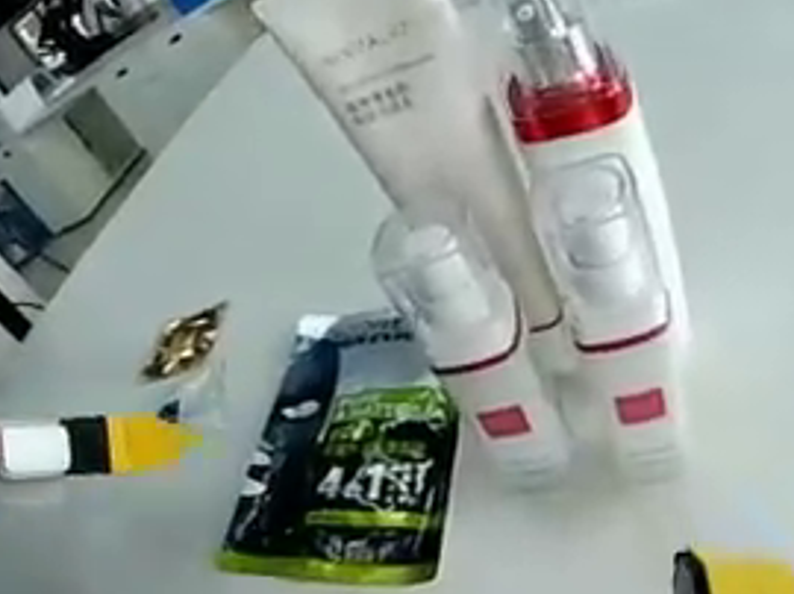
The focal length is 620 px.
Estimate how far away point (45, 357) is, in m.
0.583
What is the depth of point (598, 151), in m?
0.161
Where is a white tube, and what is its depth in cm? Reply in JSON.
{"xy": [369, 30], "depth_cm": 17.5}
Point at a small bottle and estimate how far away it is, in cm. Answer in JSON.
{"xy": [433, 266], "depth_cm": 15.8}
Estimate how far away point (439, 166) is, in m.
0.197
